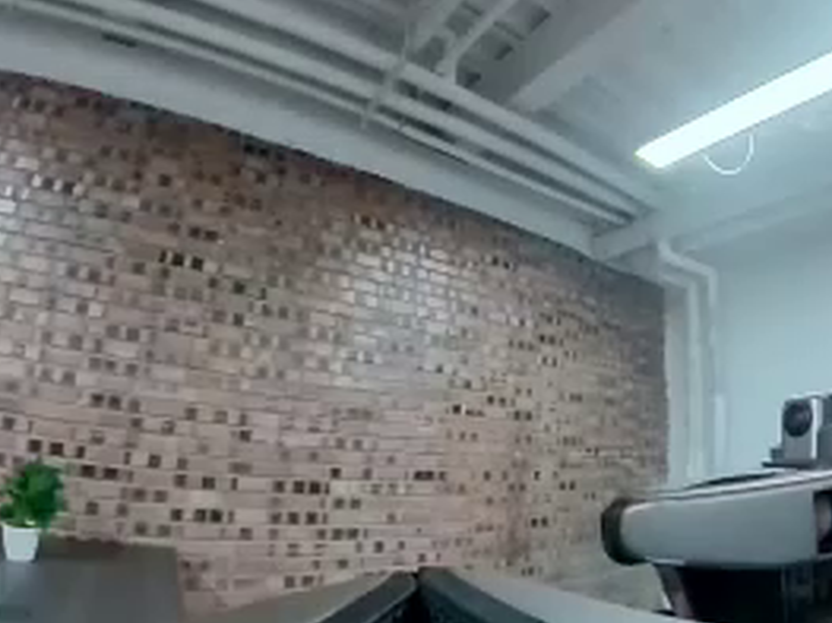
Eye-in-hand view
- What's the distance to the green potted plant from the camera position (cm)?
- Approx. 102.1cm.
